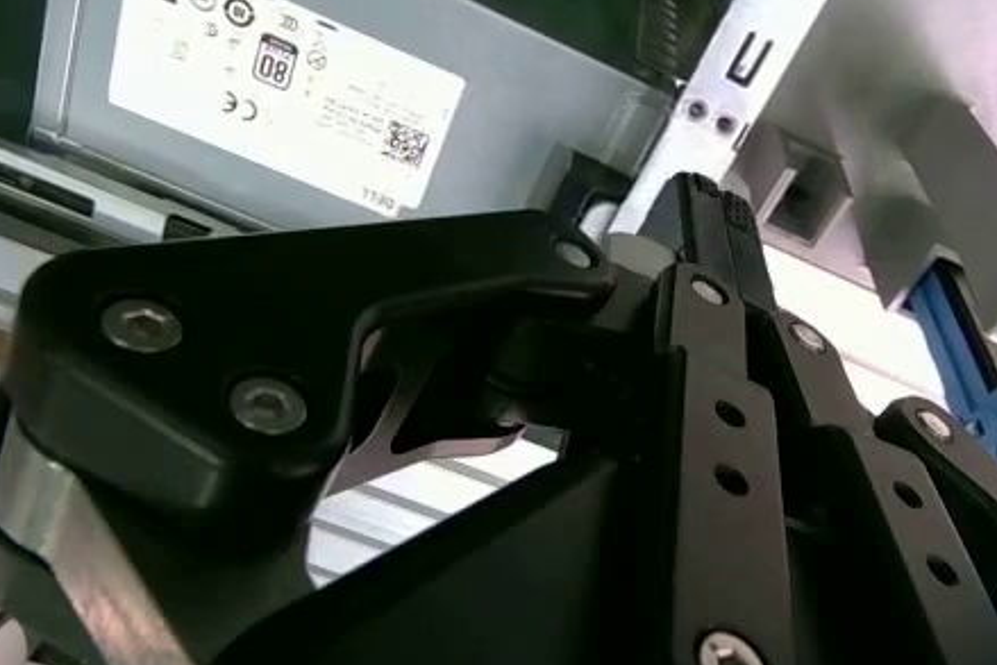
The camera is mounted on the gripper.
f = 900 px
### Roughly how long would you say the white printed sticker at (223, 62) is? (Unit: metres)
About 0.077 metres.

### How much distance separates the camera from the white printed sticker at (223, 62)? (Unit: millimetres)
207 millimetres from the camera.

